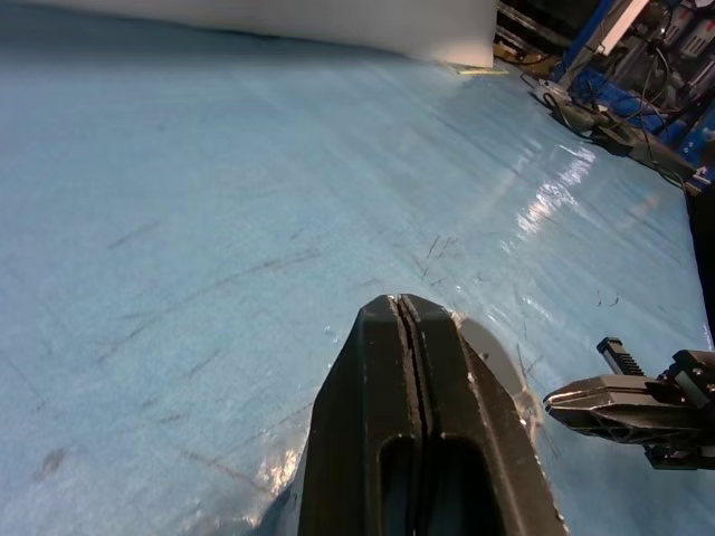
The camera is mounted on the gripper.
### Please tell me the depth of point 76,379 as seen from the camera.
Roughly 186 millimetres.

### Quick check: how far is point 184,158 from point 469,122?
approx 464 millimetres

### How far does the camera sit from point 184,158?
I'd say 321 millimetres.

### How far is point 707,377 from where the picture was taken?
That's 222 millimetres.

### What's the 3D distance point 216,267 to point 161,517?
Estimated: 136 millimetres.

